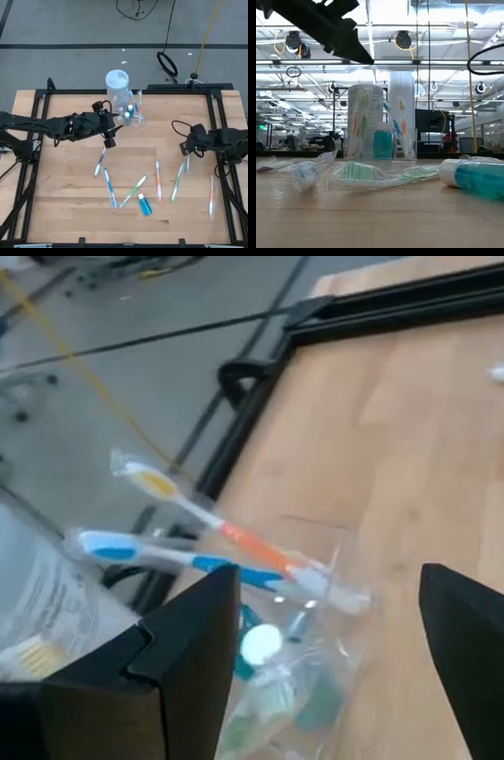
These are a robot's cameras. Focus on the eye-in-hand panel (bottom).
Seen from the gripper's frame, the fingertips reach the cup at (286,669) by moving 0.01 m left, 0.06 m down and 0.04 m forward.
